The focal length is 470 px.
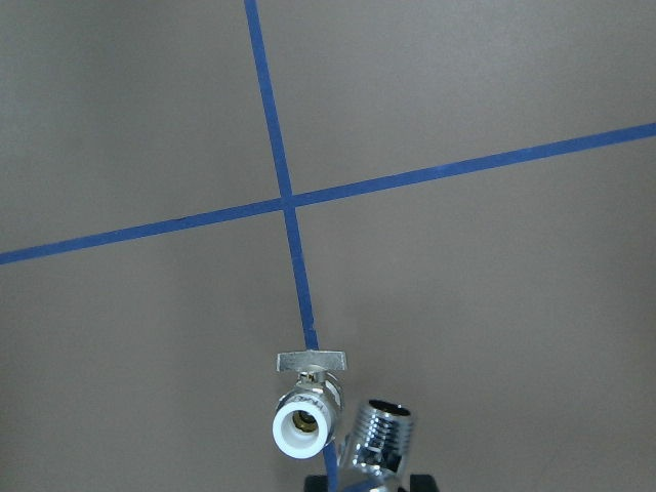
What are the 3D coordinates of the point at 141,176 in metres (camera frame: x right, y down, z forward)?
(-0.160, -0.058, 0.405)

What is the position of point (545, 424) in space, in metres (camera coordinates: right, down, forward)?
(0.161, 0.134, 0.350)

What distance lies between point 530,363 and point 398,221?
14.5cm

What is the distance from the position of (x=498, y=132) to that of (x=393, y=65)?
0.099 m

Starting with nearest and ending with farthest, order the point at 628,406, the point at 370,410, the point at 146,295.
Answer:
the point at 370,410 → the point at 628,406 → the point at 146,295

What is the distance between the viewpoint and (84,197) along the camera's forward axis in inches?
16.21

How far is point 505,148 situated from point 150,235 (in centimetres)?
29.8

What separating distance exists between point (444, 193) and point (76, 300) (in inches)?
12.71

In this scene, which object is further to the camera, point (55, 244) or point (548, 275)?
point (55, 244)

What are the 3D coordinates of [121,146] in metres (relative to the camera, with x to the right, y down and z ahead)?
(-0.179, -0.085, 0.410)

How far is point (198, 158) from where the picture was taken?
15.71 inches

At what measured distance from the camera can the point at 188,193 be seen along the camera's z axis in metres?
0.399

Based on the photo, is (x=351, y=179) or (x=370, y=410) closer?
(x=370, y=410)

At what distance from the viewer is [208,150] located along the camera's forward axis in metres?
0.398

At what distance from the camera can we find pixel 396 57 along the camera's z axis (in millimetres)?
380

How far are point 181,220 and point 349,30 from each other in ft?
0.688

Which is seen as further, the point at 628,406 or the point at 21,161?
the point at 21,161

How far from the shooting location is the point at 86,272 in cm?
40.8

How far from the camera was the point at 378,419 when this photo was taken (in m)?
0.174

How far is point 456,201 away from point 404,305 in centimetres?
9.1

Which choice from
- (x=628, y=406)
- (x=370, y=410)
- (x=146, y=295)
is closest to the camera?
(x=370, y=410)

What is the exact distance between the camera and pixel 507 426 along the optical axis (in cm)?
35.3

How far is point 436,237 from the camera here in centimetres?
36.8
